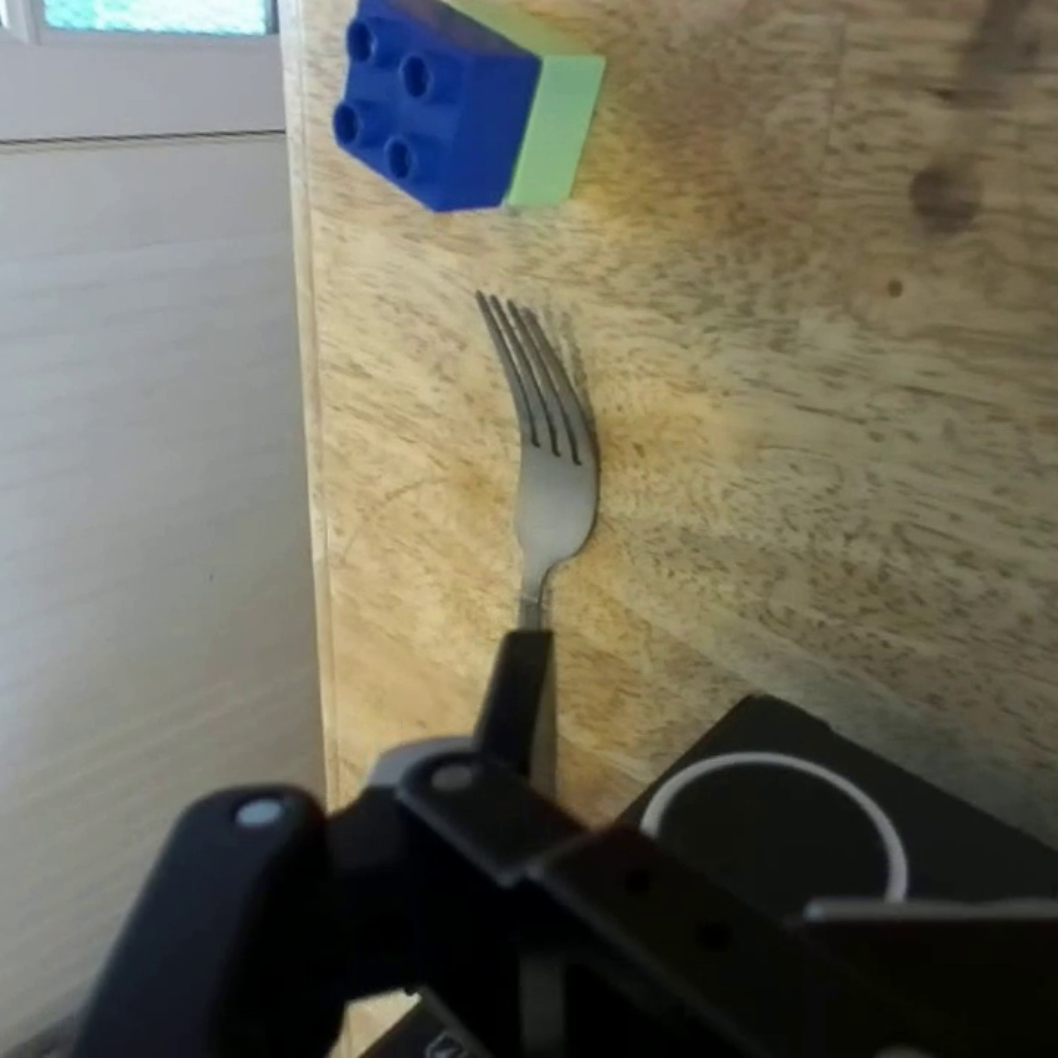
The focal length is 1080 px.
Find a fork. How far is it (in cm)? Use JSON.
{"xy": [556, 497], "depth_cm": 28.1}
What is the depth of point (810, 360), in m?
0.222
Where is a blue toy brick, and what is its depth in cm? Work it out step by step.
Pixel: (444, 78)
Endpoints: (346, 81), (523, 129)
Span in pixels = √((523 - 346)² + (129 - 81)²) = 183 px
Real span ≈ 3.7 cm
Distance from the camera = focal length · real span / span in pixels = 1080 · 3.7 / 183 = 21.8 cm
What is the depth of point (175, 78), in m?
1.308
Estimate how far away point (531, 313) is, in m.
0.266
